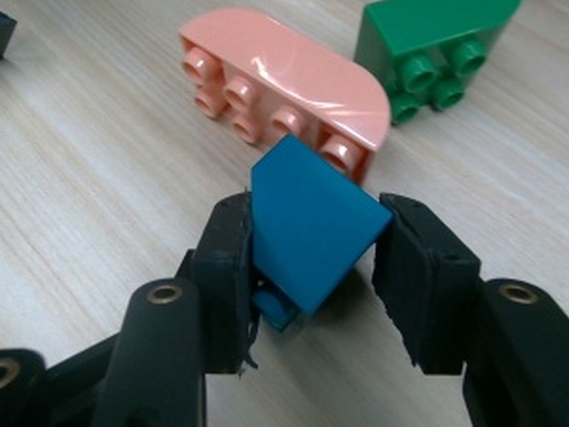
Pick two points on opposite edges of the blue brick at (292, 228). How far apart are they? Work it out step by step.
Actual size ≈ 2.4 cm
Opposite edges: (258, 269), (339, 174)
Apparent size = √((339 - 258)² + (269 - 174)²) = 125 px
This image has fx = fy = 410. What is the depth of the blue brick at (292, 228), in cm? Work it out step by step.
Depth = focal length · actual size / apparent size = 410 · 2.4 / 125 = 7.9 cm
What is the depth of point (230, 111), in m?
0.14
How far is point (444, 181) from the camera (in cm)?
12.8
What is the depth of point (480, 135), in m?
0.13
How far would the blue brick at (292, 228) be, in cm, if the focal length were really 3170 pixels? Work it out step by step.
Depth = focal length · actual size / apparent size = 3170 · 2.4 / 125 = 60.9 cm
